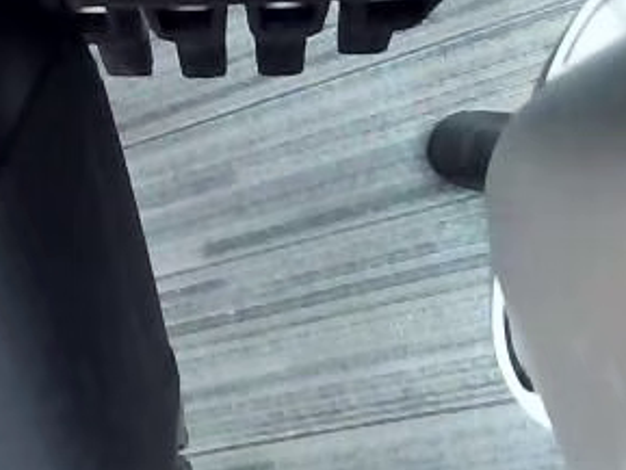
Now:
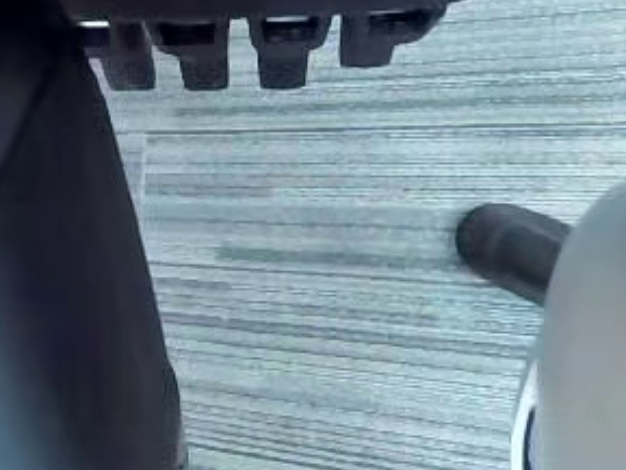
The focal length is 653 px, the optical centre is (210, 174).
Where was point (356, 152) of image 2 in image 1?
[307, 111]
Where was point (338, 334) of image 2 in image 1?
[346, 291]
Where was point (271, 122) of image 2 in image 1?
[216, 107]
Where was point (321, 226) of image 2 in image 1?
[297, 192]
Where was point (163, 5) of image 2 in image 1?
on the gripper
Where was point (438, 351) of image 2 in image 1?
[445, 275]
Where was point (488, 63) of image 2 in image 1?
out of view
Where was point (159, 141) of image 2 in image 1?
hidden
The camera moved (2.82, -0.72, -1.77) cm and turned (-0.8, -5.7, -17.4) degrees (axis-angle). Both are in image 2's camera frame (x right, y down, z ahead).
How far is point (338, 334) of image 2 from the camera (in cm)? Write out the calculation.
Same point in image 1: (346, 291)
Lens distortion: small
Without the rotation = (346, 291) rotated by (0.8, 5.7, 17.4) degrees = (373, 330)
Parallax in x = 373 - 338 = 35 px
Pixels from centre = 373 - 210 = 163 px
Depth = (focal length · move right - pixels from centre · move ahead) / parallax = (653 · 2.82 - 163 · (-1.77)) / 35 = (1841.46 - (-288.51)) / 35 = 2129.97 / 35 = 60.9 cm
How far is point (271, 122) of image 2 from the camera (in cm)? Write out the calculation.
Same point in image 1: (216, 107)
Lens distortion: small
Without the rotation = (216, 107) rotated by (0.8, 5.7, 17.4) degrees = (302, 112)
Parallax in x = 302 - 271 = 31 px
Pixels from centre = 302 - 210 = 92 px
Depth = (focal length · move right - pixels from centre · move ahead) / parallax = (653 · 2.82 - 92 · (-1.77)) / 31 = (1841.46 - (-162.84)) / 31 = 2004.3 / 31 = 64.7 cm
